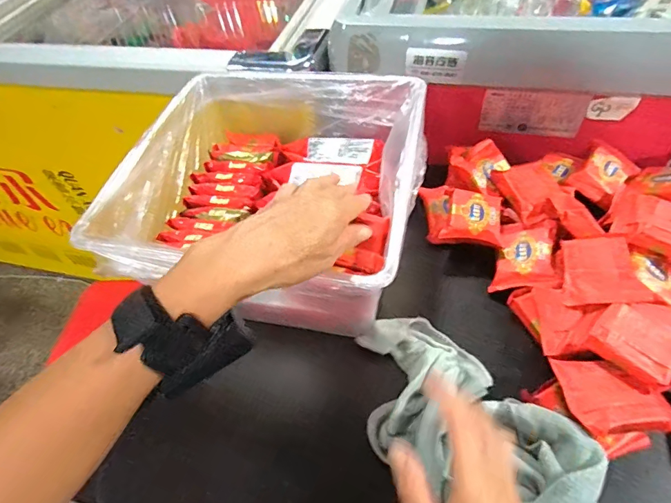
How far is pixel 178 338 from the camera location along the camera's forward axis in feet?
0.776

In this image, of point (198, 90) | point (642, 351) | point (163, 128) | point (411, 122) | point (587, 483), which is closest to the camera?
point (587, 483)

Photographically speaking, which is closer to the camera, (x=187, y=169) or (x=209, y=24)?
(x=187, y=169)

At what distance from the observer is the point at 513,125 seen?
0.565 meters

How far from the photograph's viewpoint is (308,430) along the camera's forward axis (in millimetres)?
452

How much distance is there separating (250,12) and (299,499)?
2.062 metres

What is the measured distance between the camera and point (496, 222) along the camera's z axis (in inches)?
18.80

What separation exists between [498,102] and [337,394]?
424 mm

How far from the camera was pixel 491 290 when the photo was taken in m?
0.454

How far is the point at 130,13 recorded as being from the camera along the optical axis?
1263 millimetres

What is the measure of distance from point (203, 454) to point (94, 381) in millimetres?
243

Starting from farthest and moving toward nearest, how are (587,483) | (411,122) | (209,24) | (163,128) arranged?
(209,24) → (163,128) → (411,122) → (587,483)

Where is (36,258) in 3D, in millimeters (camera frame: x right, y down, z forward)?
(-1058, 23, 1464)

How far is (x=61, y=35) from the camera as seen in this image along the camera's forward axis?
3.290 ft

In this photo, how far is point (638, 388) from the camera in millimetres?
356

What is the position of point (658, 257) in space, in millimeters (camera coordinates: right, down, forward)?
(340, 6, 433)

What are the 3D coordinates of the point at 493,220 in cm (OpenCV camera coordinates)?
(18.3, -3.6, 47.9)

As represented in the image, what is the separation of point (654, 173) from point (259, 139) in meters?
0.494

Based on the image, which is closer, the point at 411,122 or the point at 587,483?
the point at 587,483

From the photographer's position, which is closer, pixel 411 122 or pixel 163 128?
pixel 411 122

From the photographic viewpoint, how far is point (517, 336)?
17.05 inches

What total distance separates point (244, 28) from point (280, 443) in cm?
204.4

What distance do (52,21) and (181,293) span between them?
106.8 cm
